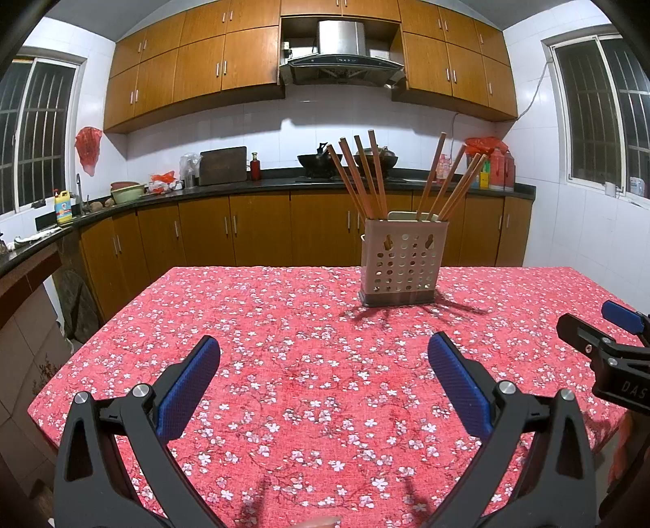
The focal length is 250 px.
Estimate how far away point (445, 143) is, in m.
1.847
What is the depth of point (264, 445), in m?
0.171
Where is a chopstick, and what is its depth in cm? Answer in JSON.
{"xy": [364, 200], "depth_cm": 32.8}
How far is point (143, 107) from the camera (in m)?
1.283
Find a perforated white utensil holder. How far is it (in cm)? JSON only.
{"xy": [402, 248], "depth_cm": 36.2}
